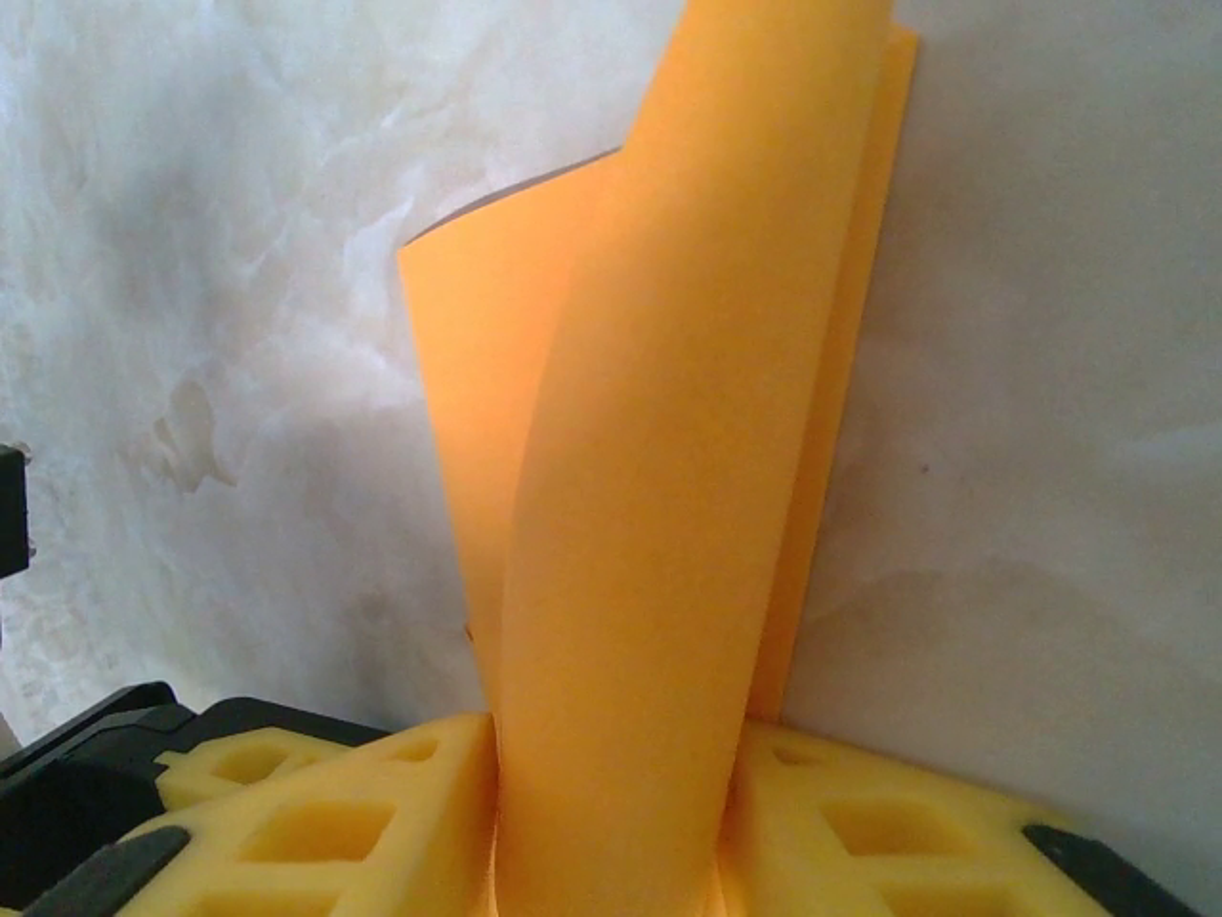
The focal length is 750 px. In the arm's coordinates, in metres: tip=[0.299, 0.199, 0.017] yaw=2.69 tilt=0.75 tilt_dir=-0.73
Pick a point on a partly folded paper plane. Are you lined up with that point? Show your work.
Partly folded paper plane: at (650, 478)
Going straight down, the gripper lands at: (616, 750)
Offset right in the image ≈ 0.012 m
Offset up in the image ≈ 0.039 m
Image right, in the arm's axes = (cos(yaw), sin(yaw)) = (cos(2.69), sin(2.69)) = (-0.900, 0.436)
Image up, in the arm's axes = (-sin(yaw), cos(yaw)) = (-0.436, -0.900)
Move = offset right * image right + offset up * image up = 0.012 * (-0.900, 0.436) + 0.039 * (-0.436, -0.900) = (-0.028, -0.030) m
New position = tip + move = (0.299, 0.199) + (-0.028, -0.030) = (0.271, 0.169) m
Distance to move = sqrt((-0.028)^2 + (-0.030)^2) = 0.041 m
Lined up (within 0.02 m)? 0.041 >= 0.02, so no
